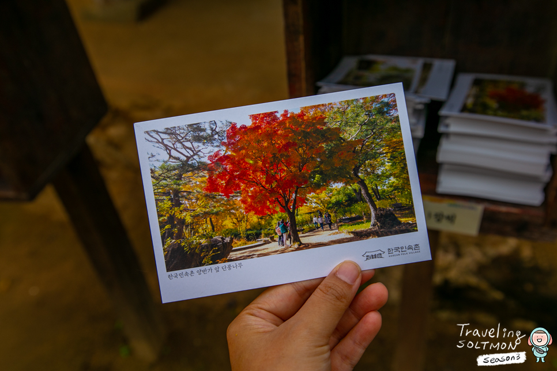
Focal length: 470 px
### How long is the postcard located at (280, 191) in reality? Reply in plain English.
Looks like 0.148 m.

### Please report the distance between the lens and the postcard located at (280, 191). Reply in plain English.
The camera is 0.259 m from the postcard located at (280, 191).

